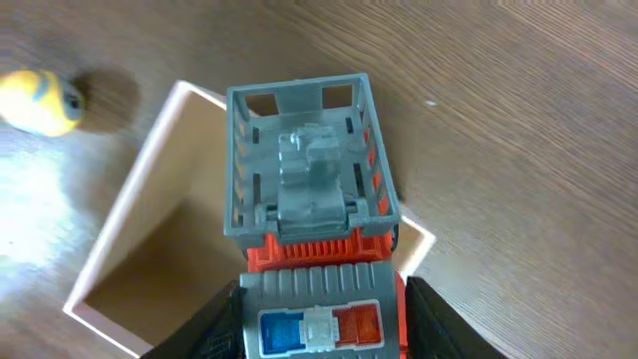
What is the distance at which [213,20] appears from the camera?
0.300 meters

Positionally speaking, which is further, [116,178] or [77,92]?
[116,178]

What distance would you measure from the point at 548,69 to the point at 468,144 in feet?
0.302

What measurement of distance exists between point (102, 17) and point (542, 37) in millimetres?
405

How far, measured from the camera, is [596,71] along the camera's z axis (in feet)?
0.903

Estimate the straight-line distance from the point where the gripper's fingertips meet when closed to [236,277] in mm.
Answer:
248

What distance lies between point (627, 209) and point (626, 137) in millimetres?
64

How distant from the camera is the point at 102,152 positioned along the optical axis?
0.323 meters

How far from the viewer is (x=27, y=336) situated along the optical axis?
35.3cm

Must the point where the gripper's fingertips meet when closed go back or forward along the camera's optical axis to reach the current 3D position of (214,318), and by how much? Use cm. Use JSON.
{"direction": "back", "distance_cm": 2.5}

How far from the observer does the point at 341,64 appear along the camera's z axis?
293mm

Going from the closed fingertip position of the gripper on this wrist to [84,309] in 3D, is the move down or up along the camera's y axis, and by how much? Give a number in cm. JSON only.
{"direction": "down", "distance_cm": 6.2}

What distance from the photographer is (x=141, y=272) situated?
0.305 meters

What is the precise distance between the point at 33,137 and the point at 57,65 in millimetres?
78

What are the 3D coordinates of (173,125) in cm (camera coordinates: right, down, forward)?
(-9.5, -3.6, 21.5)

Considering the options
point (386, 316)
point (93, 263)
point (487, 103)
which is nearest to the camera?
point (386, 316)

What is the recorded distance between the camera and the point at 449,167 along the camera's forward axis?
0.965ft

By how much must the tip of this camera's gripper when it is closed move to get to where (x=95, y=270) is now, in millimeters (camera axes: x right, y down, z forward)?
(-160, 32, 137)

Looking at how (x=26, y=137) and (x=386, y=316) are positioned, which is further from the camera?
(x=26, y=137)

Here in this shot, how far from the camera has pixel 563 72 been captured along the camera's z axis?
277 millimetres

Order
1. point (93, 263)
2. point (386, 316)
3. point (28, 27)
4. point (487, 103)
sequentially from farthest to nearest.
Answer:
point (28, 27), point (487, 103), point (93, 263), point (386, 316)

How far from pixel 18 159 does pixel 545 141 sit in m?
0.515

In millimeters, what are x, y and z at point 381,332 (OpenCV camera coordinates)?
(17, 39, 82)

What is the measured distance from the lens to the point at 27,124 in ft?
0.912

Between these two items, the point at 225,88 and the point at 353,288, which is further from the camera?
the point at 225,88

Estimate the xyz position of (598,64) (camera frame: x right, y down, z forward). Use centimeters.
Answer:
(24.2, -9.8, 27.5)

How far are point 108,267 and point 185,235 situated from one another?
0.080m
